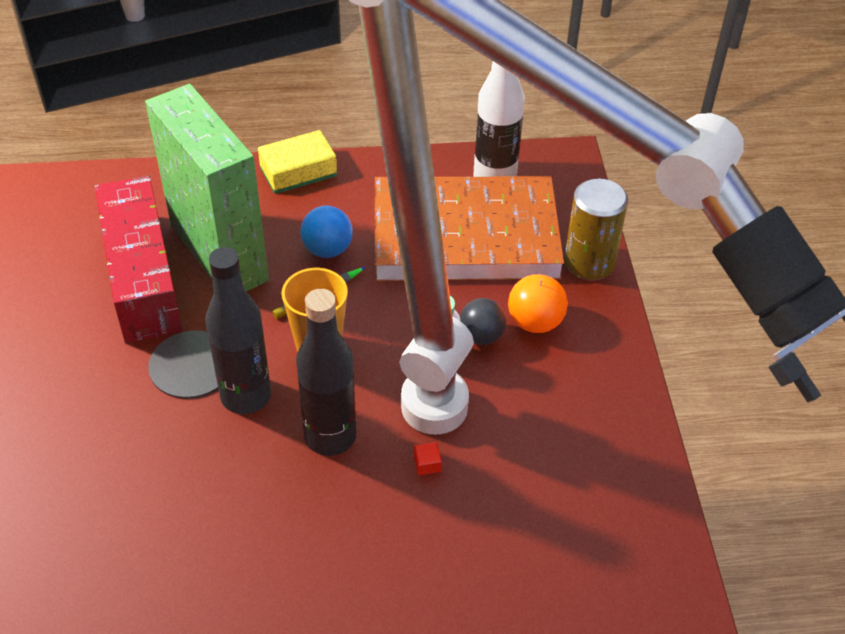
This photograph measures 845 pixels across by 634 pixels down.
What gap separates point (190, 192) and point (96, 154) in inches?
67.23

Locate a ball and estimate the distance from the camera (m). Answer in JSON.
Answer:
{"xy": [483, 320], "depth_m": 1.390}

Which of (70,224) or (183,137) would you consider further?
(70,224)

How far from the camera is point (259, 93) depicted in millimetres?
3167

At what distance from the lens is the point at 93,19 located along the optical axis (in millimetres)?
3125

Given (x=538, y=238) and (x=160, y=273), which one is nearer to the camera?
(x=160, y=273)

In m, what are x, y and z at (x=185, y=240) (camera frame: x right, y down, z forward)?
(-0.308, -0.099, 1.523)

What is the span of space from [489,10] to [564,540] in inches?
22.93

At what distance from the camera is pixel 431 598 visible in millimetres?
1209

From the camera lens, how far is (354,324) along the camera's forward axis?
1.450 m

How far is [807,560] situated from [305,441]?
1325 mm

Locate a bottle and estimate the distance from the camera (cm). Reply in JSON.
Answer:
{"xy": [326, 379], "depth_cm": 121.7}

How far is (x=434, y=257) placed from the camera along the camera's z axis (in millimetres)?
1162

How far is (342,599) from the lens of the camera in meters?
1.207

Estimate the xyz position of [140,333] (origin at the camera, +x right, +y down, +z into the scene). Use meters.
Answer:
(-0.341, 0.019, 1.417)

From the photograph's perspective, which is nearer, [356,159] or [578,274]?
[578,274]

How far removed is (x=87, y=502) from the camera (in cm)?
127.7

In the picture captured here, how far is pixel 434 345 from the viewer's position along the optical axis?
4.089 ft

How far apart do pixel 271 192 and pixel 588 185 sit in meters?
0.440
